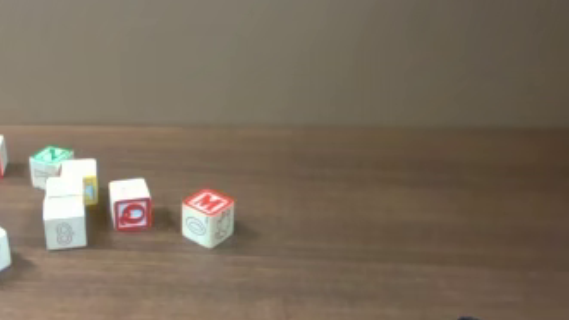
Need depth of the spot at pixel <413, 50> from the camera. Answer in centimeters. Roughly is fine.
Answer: 63 centimeters
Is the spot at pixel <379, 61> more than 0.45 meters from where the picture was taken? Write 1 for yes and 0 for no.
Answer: 1
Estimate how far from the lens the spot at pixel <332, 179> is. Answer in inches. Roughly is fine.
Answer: 21 inches
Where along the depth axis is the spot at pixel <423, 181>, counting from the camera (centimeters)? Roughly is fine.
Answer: 55 centimeters
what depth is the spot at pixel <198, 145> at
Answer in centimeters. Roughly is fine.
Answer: 58 centimeters
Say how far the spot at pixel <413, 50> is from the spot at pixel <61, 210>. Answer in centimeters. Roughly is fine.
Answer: 41 centimeters
